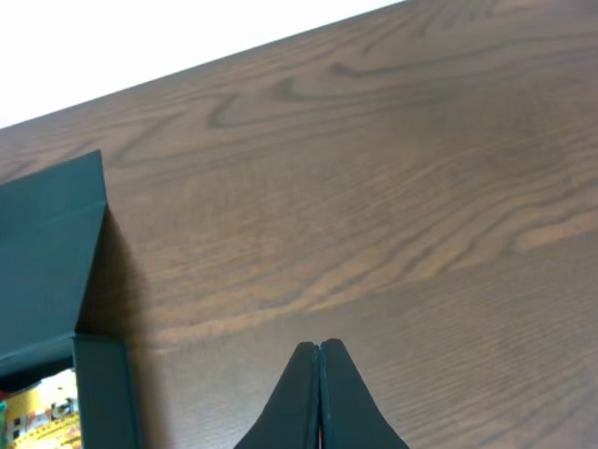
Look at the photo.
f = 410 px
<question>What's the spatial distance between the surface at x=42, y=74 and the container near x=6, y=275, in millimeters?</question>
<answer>The distance is about 252 mm.</answer>
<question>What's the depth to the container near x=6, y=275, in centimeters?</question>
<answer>About 45.2 cm from the camera.</answer>
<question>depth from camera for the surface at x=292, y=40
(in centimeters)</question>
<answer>That's 52.8 cm.</answer>
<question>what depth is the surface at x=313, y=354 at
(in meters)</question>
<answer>Looks like 0.085 m.</answer>
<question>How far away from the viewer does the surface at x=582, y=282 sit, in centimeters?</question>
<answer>The surface at x=582, y=282 sits about 38.3 cm away.</answer>
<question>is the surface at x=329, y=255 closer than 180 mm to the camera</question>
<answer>No</answer>
